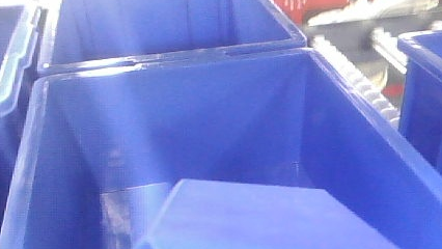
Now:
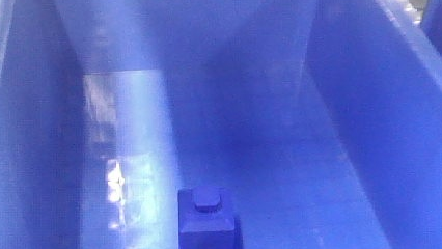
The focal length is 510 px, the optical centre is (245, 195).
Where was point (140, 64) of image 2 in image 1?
[151, 179]
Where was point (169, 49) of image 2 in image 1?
[176, 162]
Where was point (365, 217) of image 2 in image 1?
out of view
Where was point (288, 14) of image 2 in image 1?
[280, 122]
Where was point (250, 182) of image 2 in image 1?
out of view
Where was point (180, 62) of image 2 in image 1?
[186, 173]
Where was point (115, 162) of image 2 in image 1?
out of view
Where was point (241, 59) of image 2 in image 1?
[241, 165]
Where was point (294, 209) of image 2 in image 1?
out of view
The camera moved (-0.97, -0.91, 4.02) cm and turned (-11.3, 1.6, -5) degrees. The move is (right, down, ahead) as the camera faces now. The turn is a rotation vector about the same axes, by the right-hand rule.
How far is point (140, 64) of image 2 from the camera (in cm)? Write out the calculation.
Match in image 1: (151, 179)
Lens distortion: small
Corrected for the turn = (151, 179) rotated by (11.3, -1.6, 5) degrees = (140, 67)
Shift in y = 67 − 64 = 3 px, too small to triangulate
Depth ≈ 64.6 cm
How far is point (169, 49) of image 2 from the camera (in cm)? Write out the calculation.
Match in image 1: (176, 162)
Lens distortion: small
Corrected for the turn = (176, 162) rotated by (11.3, -1.6, 5) degrees = (167, 51)
Shift in x = 167 − 169 = -2 px, too small to triangulate
Depth ≈ 63.8 cm
